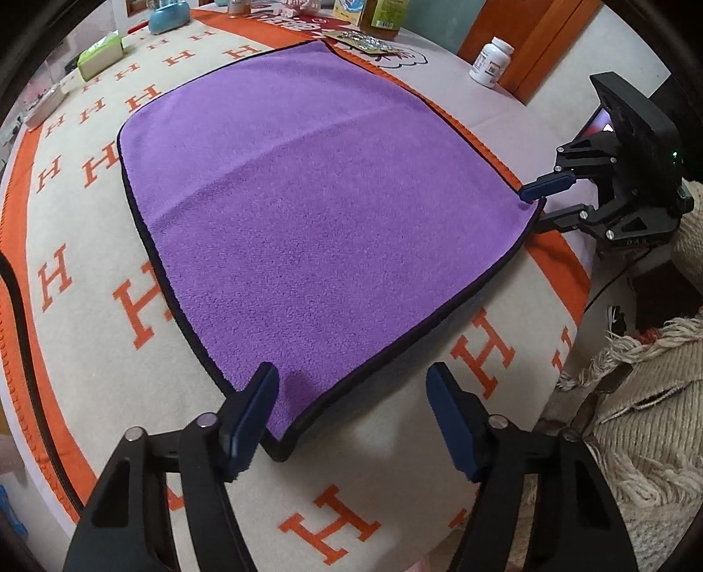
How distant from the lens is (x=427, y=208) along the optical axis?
0.185 meters

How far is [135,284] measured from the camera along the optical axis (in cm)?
13.2

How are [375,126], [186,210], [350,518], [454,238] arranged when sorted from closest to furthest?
[350,518]
[186,210]
[454,238]
[375,126]

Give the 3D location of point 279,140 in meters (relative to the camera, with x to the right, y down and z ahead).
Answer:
(-0.054, -0.122, 0.178)

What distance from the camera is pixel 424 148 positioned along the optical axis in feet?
0.676

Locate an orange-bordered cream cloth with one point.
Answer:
(88, 263)

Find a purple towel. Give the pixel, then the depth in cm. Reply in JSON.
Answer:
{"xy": [317, 211], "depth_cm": 16.6}

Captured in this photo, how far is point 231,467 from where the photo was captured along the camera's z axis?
0.062 m

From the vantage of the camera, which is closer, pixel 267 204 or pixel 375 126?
pixel 267 204

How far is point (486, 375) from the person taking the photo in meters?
0.161

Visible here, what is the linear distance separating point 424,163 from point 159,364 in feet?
0.789

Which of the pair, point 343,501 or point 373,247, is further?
point 373,247

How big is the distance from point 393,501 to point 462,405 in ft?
0.320

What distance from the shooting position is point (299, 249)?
0.512 feet

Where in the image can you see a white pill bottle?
(491, 61)

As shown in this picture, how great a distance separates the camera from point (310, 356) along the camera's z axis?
0.140 m

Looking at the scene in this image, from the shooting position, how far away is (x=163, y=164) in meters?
0.153

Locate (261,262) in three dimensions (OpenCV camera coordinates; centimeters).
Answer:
(-5.1, -2.1, 14.9)

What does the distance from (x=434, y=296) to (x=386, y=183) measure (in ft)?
0.293

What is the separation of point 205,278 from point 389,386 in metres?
0.122
